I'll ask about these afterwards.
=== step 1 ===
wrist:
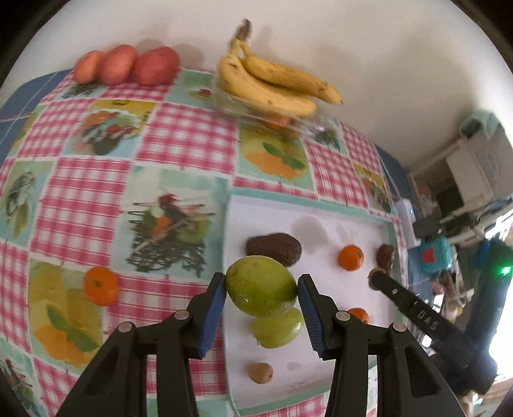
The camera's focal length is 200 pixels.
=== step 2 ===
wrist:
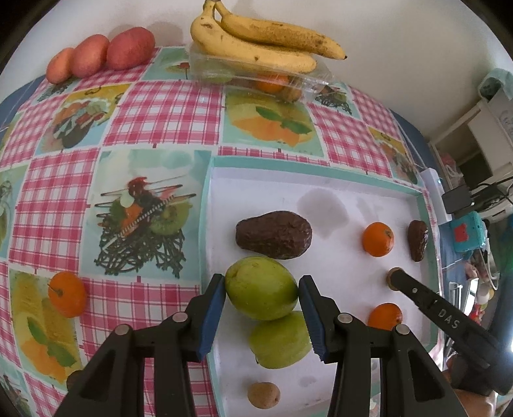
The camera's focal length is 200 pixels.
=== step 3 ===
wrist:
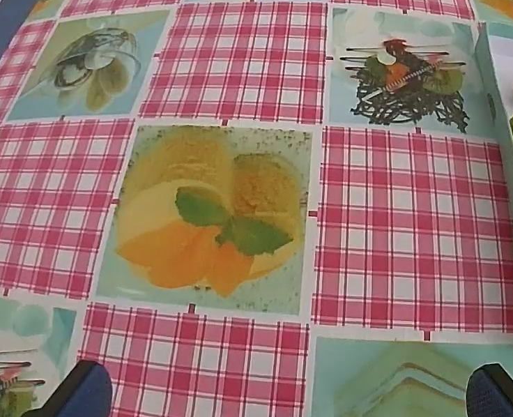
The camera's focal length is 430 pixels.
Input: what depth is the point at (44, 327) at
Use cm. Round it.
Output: 22
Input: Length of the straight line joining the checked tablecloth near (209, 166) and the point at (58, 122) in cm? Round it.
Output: 13
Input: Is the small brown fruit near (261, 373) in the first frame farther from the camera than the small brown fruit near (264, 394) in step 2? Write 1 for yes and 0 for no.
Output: 1
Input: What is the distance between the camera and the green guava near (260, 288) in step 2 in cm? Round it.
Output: 10
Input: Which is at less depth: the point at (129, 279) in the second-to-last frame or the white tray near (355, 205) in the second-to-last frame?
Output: point at (129, 279) in the second-to-last frame
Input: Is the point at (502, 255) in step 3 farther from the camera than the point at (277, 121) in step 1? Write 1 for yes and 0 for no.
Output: 0
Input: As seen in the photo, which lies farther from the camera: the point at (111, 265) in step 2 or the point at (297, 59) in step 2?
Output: point at (297, 59) in step 2
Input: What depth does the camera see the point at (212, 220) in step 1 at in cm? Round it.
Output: 21
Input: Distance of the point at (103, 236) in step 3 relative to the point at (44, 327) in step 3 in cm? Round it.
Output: 7
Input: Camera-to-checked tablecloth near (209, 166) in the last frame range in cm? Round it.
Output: 26
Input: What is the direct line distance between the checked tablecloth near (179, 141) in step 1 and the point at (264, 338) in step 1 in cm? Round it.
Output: 24
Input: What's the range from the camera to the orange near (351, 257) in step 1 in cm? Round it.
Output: 23
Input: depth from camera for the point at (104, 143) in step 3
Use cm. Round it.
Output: 28
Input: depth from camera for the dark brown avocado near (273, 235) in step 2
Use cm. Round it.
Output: 14
